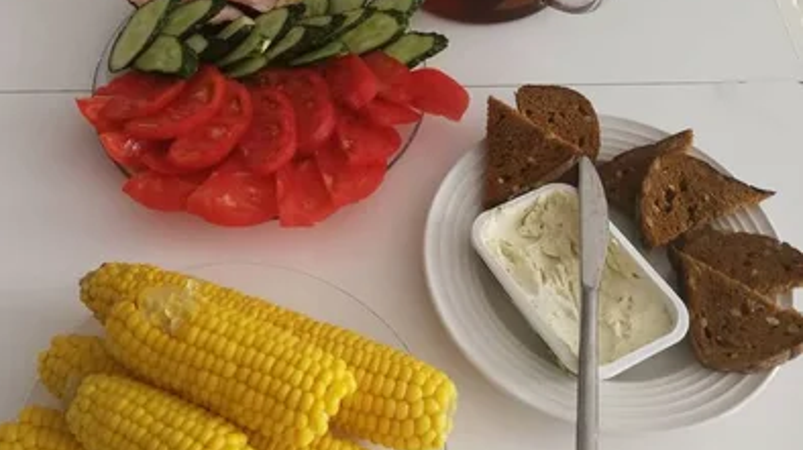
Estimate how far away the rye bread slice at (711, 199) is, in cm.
88.9
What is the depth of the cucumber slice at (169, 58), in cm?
97.2
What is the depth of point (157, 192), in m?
0.910
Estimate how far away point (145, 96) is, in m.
0.967
